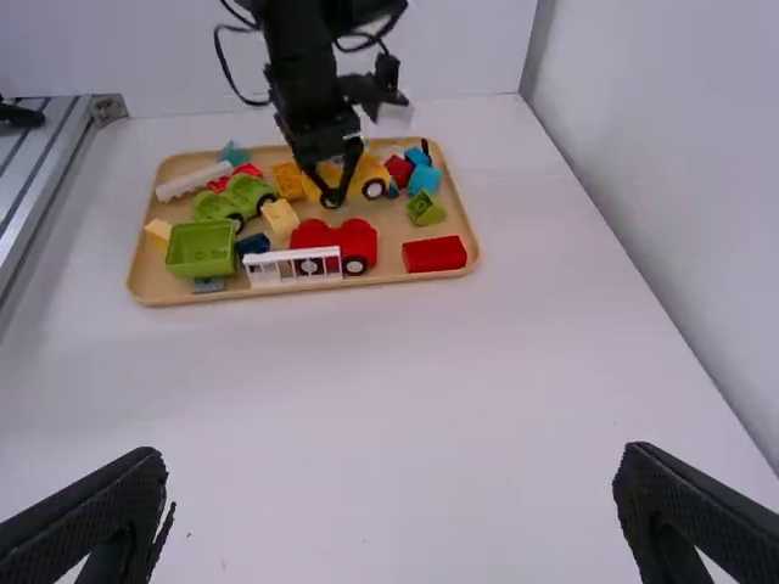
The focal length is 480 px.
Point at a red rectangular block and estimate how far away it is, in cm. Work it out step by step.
Location: (440, 254)
Endpoints: (404, 259), (465, 250)
Apparent size = sqrt((465 - 404)**2 + (259 - 250)**2) = 62 px
Physical size ~ 6.6 cm
Distance = focal length * physical size / apparent size = 480 * 6.6 / 62 = 51.1 cm
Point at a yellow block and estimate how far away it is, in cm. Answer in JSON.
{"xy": [158, 230], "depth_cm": 51.4}
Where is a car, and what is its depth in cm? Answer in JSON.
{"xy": [356, 236], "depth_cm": 51.7}
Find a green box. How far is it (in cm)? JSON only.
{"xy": [201, 248], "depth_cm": 50.4}
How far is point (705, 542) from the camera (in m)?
0.069
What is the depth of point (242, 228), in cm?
55.9
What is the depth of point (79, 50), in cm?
64.4
